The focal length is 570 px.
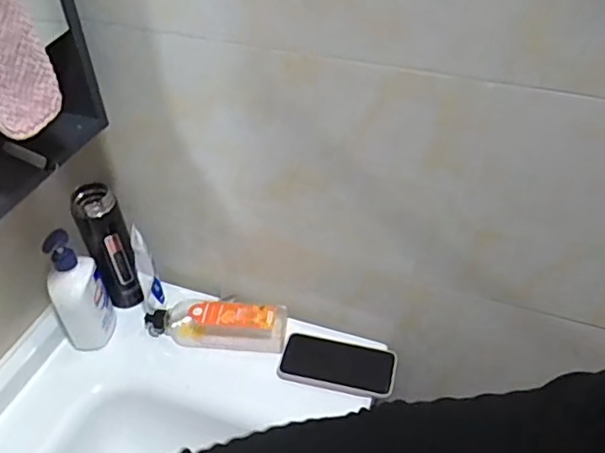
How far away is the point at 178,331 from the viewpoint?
2.870 feet

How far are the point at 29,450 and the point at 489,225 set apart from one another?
26.15 inches

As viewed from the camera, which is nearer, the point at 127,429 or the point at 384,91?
the point at 384,91

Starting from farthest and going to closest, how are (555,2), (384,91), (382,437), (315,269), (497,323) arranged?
(315,269)
(497,323)
(384,91)
(555,2)
(382,437)

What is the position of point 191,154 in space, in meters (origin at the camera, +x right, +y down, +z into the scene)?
(-0.155, -0.101, 0.796)

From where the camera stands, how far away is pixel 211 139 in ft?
2.491

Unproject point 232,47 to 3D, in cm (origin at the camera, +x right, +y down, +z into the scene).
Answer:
(-7.9, -20.0, 63.5)

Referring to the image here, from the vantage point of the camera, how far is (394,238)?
29.52 inches

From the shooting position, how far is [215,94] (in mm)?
697

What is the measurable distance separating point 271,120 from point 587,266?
16.15 inches

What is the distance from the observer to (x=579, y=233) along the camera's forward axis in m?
0.640

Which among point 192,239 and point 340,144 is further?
point 192,239

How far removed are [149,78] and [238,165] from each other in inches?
6.22

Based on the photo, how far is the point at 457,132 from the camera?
2.001ft

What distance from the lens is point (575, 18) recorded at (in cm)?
49.2

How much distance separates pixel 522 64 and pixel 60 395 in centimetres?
72.5

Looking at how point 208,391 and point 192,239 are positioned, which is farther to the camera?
point 192,239

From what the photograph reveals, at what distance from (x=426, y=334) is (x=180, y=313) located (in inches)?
14.72

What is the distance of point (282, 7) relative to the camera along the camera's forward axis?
578 millimetres

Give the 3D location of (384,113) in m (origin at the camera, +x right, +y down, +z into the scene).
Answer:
(0.090, -0.125, 0.626)

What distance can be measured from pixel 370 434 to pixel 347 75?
37.6cm

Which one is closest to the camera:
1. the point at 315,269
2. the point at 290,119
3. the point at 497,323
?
the point at 290,119

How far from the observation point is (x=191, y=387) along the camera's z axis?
0.802 m
